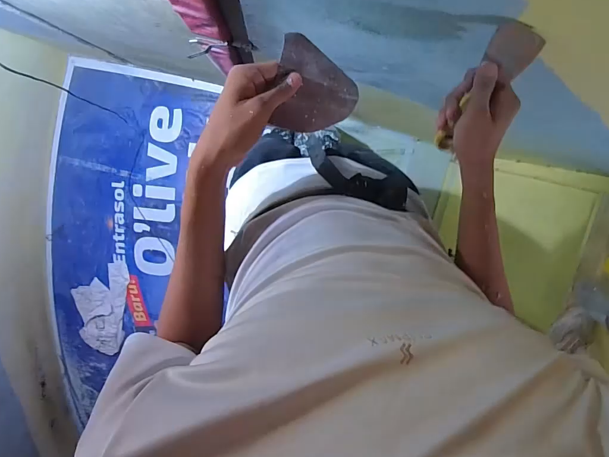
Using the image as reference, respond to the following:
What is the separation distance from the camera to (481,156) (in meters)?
0.355

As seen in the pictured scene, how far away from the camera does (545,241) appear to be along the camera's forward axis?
1177 millimetres

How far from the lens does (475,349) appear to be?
204mm

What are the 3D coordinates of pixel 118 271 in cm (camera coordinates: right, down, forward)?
(-122.7, 29.3, 214.8)

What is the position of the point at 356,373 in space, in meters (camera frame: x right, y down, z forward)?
(0.025, 0.080, 0.188)

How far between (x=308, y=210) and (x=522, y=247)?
1.298 m

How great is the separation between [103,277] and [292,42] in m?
2.310

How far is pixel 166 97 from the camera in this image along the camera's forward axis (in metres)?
1.836

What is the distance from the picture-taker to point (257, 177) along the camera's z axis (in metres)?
0.492

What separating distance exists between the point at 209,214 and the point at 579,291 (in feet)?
3.403

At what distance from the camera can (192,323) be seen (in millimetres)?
394

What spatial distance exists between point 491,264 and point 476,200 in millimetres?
80

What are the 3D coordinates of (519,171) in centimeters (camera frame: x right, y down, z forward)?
(91.1, -24.0, 134.9)

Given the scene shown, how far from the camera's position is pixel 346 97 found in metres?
0.378

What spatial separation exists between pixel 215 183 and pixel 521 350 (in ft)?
1.006

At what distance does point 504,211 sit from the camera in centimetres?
140.9

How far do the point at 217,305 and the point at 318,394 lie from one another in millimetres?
267

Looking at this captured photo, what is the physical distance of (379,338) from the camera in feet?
0.688
